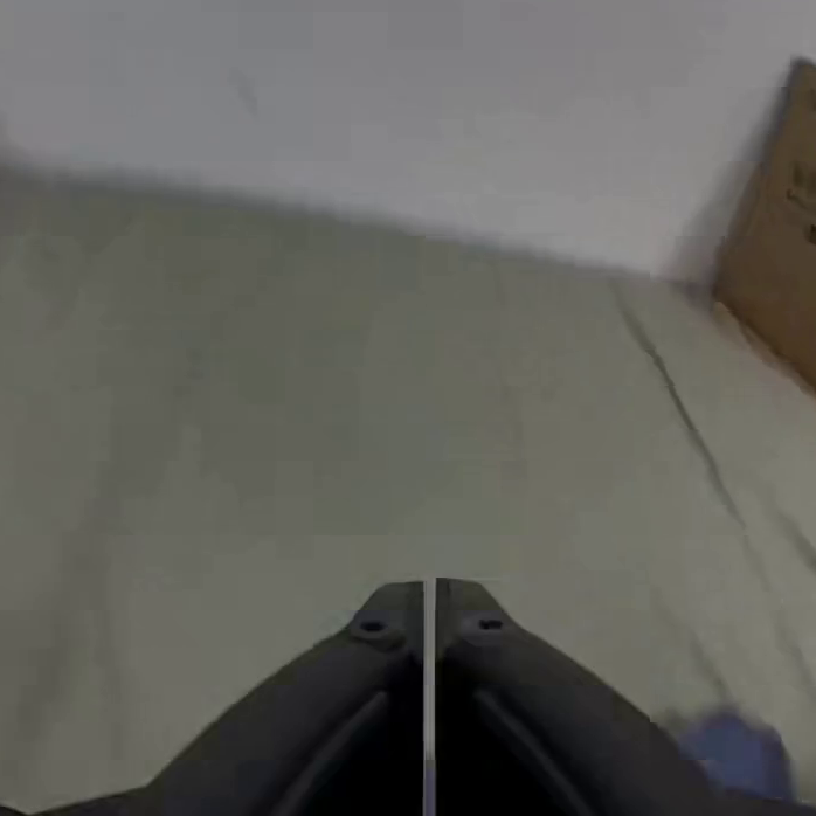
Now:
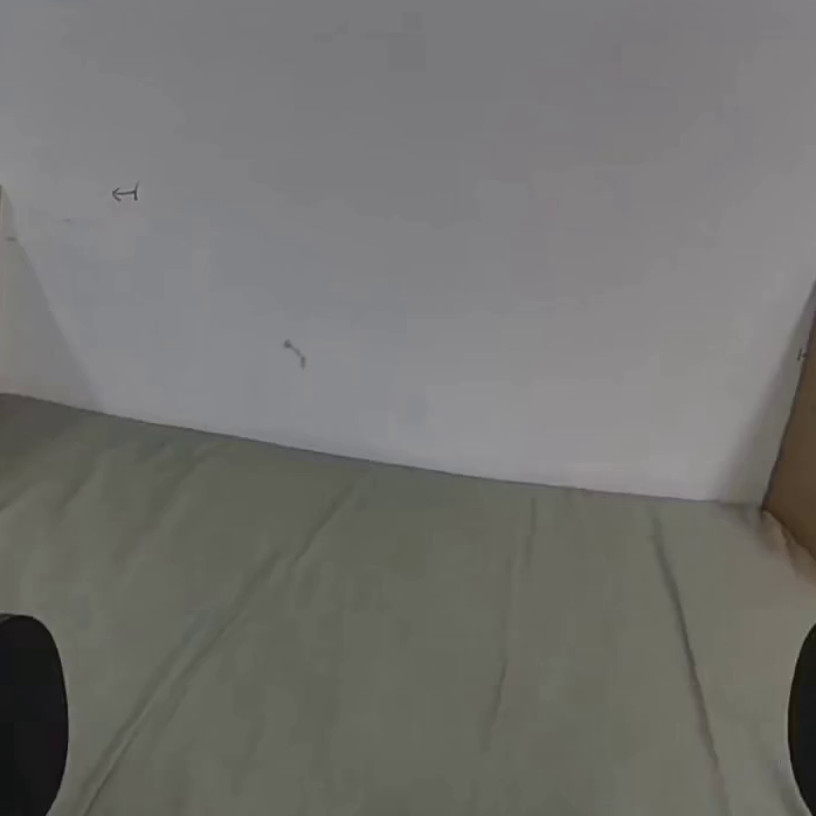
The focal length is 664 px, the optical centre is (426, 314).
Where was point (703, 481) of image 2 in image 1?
[654, 256]
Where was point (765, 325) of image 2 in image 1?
[730, 111]
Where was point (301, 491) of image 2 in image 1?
[252, 242]
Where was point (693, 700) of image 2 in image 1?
[700, 462]
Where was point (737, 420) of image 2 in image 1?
[693, 202]
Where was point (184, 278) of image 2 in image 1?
[118, 10]
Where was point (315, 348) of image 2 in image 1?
[264, 89]
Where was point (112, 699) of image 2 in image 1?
[85, 476]
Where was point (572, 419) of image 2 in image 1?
[533, 181]
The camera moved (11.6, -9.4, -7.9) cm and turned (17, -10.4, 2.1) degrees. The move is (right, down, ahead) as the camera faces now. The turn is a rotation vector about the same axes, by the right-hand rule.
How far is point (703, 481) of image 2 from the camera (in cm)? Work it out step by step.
In image 1: (654, 256)
Lens distortion: too large to triangulate
Depth ≈ 116.2 cm
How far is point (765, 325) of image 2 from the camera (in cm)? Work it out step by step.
In image 1: (730, 111)
Lens distortion: too large to triangulate
Depth ≈ 111.6 cm
